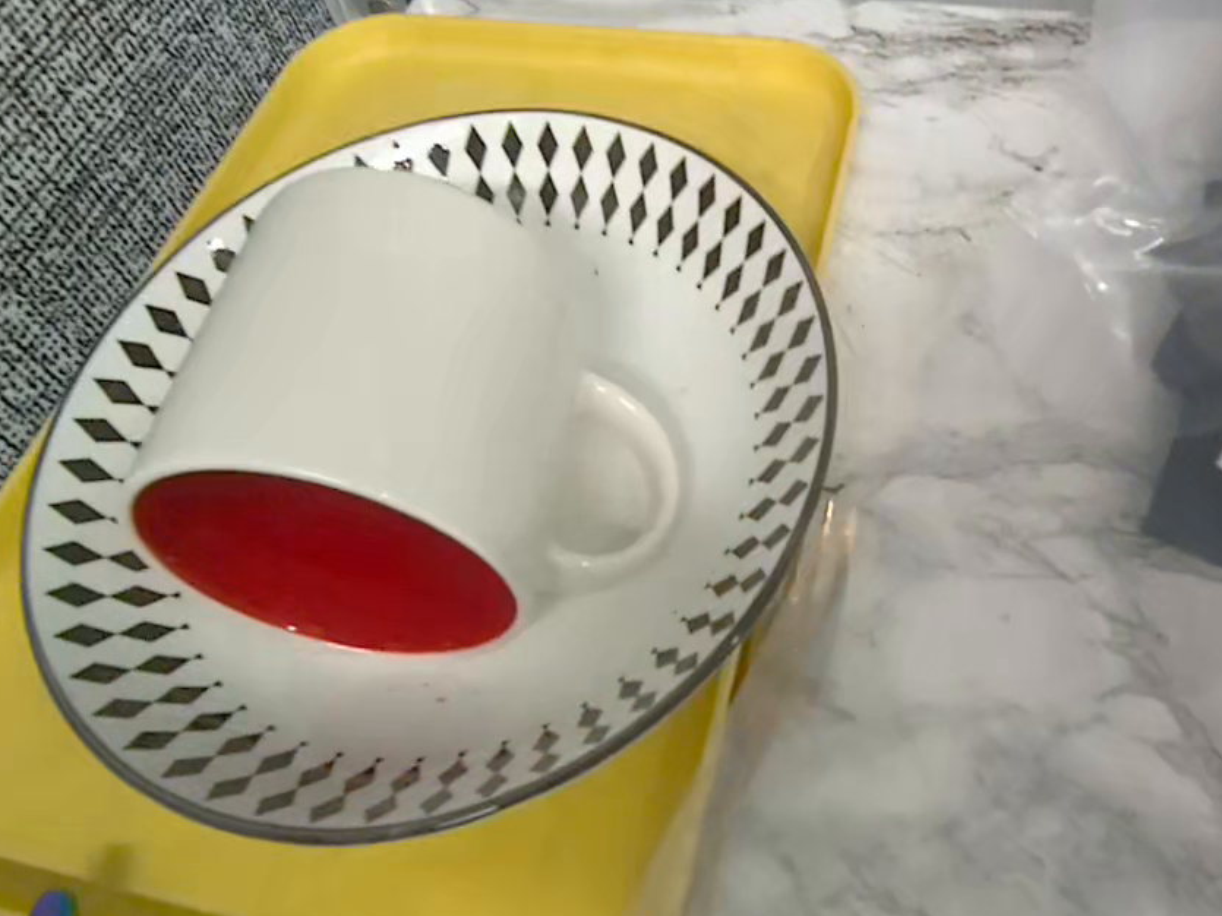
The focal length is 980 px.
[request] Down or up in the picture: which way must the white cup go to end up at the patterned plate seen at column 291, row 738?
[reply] down
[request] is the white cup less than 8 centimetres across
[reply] no
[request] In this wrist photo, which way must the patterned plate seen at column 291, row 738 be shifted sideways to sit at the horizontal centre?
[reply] right
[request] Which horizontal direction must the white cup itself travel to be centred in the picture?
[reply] right
